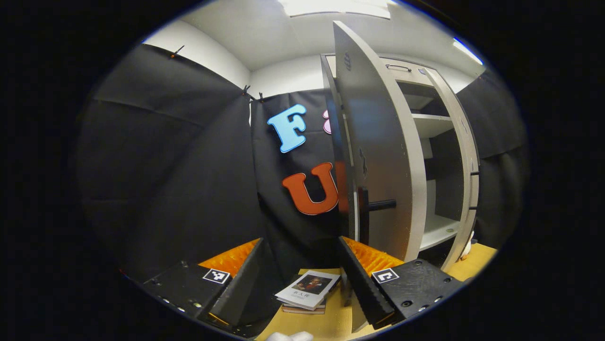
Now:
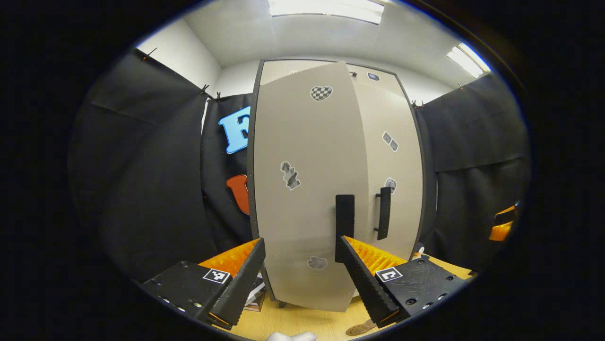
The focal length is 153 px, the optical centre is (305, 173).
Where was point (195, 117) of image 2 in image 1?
[241, 117]
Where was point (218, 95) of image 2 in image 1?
[261, 96]
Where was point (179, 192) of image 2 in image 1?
[233, 194]
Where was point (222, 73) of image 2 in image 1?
[253, 76]
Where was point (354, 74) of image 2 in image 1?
[409, 70]
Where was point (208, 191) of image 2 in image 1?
[262, 192]
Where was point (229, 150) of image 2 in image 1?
[283, 149]
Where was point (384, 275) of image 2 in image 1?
on the gripper
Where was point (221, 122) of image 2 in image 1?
[270, 121]
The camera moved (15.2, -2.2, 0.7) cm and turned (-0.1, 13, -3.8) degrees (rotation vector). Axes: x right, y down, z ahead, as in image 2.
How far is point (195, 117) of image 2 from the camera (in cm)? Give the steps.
Match in image 1: (241, 117)
Lens distortion: too large to triangulate
Depth ≈ 70.0 cm
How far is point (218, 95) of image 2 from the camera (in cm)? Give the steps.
Match in image 1: (261, 96)
Lens distortion: too large to triangulate
Depth ≈ 85.1 cm
